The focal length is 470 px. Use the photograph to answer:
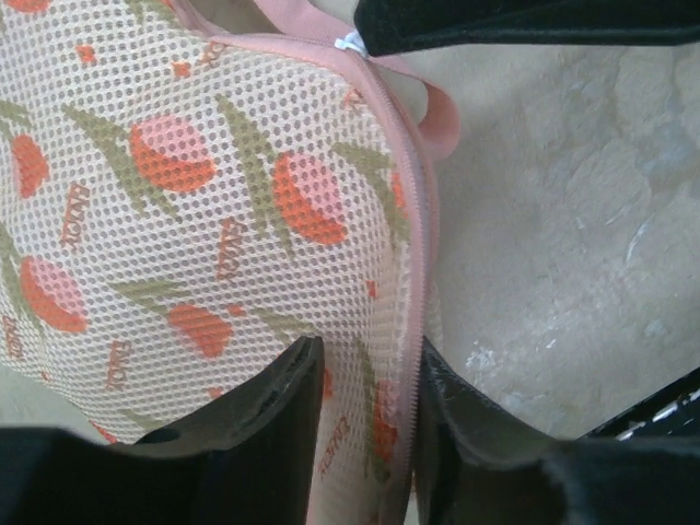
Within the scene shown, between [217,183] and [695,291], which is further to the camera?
[695,291]

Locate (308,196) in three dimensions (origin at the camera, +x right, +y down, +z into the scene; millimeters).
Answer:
(-12, -19, 138)

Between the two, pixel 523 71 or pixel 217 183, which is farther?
pixel 523 71

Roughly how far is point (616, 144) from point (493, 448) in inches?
6.72

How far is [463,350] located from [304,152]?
0.371ft

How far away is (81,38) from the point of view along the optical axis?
0.151m

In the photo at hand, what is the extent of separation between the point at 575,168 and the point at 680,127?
4.6cm

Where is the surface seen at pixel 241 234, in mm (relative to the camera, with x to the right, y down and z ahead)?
(-33, -8, 148)

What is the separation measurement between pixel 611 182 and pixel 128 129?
18.1 centimetres

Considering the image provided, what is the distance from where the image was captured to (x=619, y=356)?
19.2 centimetres

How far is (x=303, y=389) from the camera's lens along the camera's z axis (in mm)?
112

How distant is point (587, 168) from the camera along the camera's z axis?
18.9 centimetres

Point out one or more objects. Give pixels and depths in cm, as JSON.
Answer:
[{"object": "zip teeth", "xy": [420, 241], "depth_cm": 11.7}]

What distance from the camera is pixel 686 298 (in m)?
0.187

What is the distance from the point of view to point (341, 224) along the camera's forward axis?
13.7 centimetres

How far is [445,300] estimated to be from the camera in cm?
20.0

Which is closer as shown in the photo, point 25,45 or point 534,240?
point 25,45

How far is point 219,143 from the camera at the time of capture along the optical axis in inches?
5.59
